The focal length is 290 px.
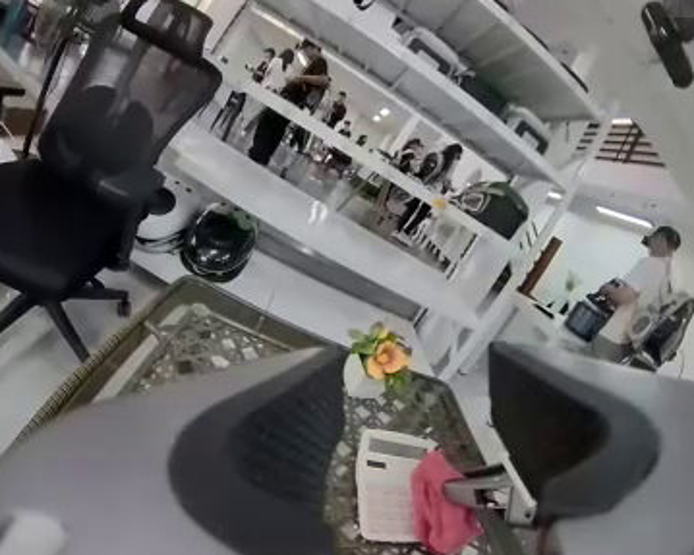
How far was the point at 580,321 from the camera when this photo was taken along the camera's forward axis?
1.507m

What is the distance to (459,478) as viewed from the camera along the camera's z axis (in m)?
0.348

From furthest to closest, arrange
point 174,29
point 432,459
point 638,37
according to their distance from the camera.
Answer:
point 638,37, point 174,29, point 432,459

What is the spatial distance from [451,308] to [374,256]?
46.3cm

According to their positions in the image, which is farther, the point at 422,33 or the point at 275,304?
the point at 275,304

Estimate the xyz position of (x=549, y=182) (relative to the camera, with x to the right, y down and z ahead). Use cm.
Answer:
(100.7, -44.5, 116.4)

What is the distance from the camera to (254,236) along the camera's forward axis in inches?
58.65

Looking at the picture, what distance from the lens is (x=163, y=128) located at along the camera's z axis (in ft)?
2.701

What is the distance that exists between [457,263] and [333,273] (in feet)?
2.651

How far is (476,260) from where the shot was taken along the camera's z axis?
5.664 feet

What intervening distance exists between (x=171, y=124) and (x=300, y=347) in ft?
2.664

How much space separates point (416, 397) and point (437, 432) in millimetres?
87

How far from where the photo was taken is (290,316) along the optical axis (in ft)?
4.779

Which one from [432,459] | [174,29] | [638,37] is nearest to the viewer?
[432,459]

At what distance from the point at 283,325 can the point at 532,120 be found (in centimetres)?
143.0

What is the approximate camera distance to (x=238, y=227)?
1406 millimetres

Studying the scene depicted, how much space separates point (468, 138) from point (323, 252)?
1.076 metres

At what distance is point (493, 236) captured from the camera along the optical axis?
119.3 centimetres

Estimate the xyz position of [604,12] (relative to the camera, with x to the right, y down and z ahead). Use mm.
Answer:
(1709, -1784, 942)

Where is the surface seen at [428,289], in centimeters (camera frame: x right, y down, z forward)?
(41.0, 6.8, 146.9)

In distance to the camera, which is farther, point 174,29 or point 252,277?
point 252,277

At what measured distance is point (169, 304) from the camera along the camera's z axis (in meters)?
0.481
